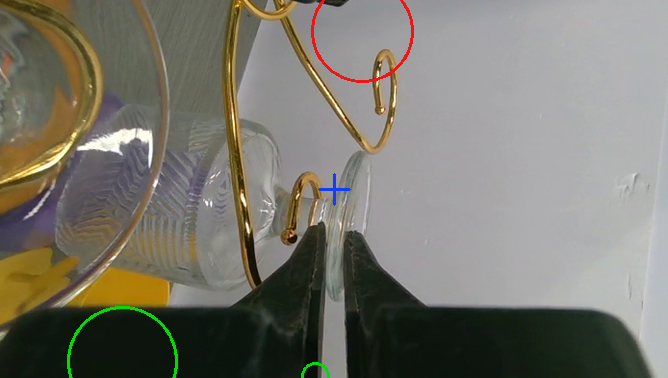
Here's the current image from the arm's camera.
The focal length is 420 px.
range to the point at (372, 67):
63.0 cm
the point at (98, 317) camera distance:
3.4 cm
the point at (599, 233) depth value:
48.3 cm
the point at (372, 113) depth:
61.0 cm
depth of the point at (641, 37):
52.4 cm
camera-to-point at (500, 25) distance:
58.5 cm
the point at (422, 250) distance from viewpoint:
53.9 cm
